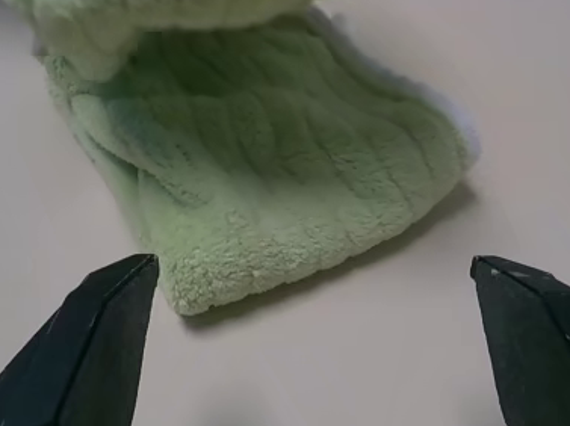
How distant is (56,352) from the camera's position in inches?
3.45

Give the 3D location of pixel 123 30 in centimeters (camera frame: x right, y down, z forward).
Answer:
(-4.6, -5.2, 16.9)

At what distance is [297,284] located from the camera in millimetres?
209

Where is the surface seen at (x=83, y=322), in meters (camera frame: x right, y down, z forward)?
(-0.032, 0.018, 0.094)

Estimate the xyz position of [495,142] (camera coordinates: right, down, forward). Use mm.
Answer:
(97, -32, 280)

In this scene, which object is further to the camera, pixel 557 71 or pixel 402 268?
pixel 557 71

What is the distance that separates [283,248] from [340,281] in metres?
0.025

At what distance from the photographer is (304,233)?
20.9 centimetres

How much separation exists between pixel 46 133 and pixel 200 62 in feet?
0.234

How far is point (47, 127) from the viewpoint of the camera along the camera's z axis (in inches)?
9.77

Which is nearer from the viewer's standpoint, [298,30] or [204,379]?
[204,379]

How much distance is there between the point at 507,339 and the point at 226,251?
10.9 cm

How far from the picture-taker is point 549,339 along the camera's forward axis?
0.095 meters

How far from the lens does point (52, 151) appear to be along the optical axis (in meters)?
0.239

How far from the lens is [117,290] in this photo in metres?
0.105

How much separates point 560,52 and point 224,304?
256 millimetres

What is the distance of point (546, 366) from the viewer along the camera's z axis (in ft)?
0.313

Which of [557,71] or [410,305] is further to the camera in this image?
[557,71]

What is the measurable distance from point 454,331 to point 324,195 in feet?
0.213

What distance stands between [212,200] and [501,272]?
118 mm

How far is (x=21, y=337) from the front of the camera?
0.183m
